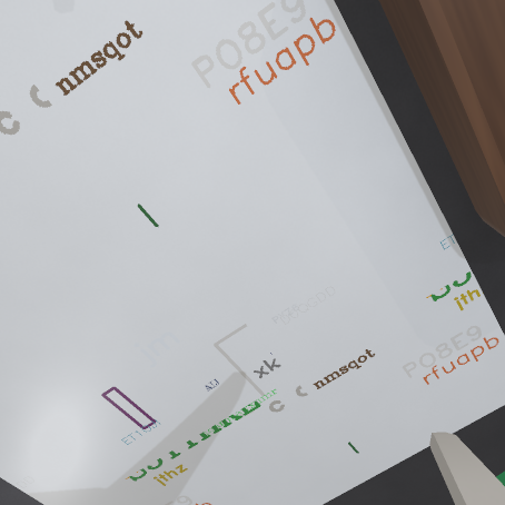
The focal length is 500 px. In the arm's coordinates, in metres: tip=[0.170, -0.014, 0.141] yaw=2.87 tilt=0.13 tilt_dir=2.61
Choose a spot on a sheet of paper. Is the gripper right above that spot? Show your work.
Sheet of paper: at (161, 243)
Where the gripper would land: (183, 272)
Error right in the image: about -0.006 m
Error up in the image: about 0.013 m
Image right, in the arm's axes = (cos(yaw), sin(yaw)) = (cos(2.87), sin(2.87)) = (-0.963, 0.268)
Image up, in the arm's axes = (-sin(yaw), cos(yaw)) = (-0.268, -0.963)
Move = error right * image right + error up * image up = -0.006 * (-0.963, 0.268) + 0.013 * (-0.268, -0.963) = (0.002, -0.014) m
Target = tip + move = (0.170, -0.014) + (0.002, -0.014) = (0.172, -0.028) m
Distance to move = sqrt(0.002^2 + (-0.014)^2) = 0.014 m
Lined up (within 0.02 m)? 0.014 < 0.02, so yes
